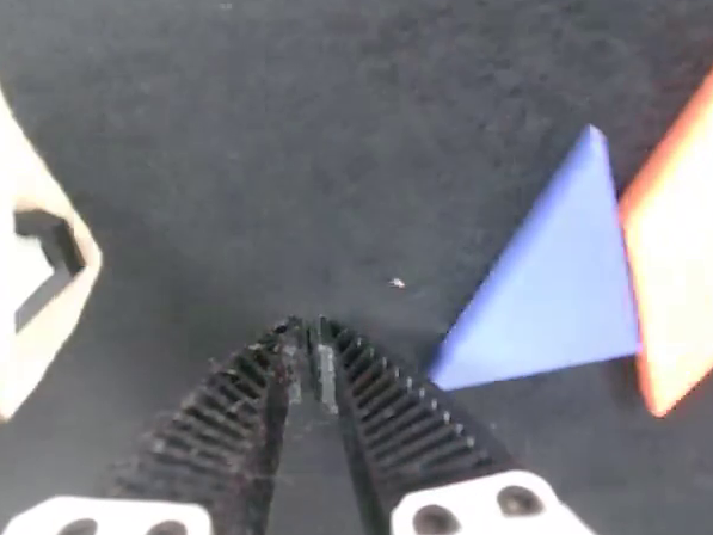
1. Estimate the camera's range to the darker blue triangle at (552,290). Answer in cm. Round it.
Roughly 11 cm.
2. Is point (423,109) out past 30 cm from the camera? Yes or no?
No
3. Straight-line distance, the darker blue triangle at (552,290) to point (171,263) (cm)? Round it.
It's about 8 cm.
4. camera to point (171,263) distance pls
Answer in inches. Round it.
Somewhere near 5 in.
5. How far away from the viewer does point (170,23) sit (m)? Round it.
I'd estimate 0.10 m.
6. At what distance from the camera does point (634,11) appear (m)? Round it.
Estimated at 0.10 m.
